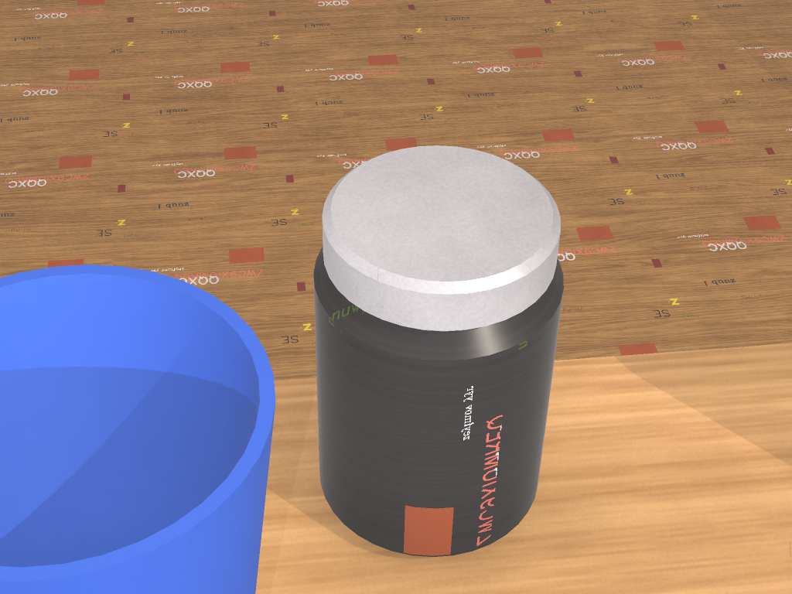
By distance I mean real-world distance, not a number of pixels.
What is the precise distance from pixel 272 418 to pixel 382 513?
0.338ft

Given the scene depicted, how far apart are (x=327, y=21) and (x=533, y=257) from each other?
1.854 metres

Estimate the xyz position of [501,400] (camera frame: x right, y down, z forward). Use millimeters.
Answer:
(25, 25, 323)

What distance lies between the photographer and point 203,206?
1745mm

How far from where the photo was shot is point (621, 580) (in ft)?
1.177

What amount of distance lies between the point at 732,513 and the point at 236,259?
1.325 m

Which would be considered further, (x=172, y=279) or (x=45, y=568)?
(x=172, y=279)

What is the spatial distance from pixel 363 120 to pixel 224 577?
167.1 cm

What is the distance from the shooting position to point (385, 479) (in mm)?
340

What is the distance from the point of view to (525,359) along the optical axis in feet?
1.046

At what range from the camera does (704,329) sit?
62.29 inches

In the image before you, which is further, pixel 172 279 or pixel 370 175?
pixel 370 175

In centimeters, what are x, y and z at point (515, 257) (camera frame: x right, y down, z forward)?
(2.7, -0.9, 30.6)

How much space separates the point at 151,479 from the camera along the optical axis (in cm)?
31.6

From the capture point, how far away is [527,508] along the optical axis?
0.366m

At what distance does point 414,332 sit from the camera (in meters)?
0.310

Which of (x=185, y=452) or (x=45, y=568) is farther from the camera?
(x=185, y=452)
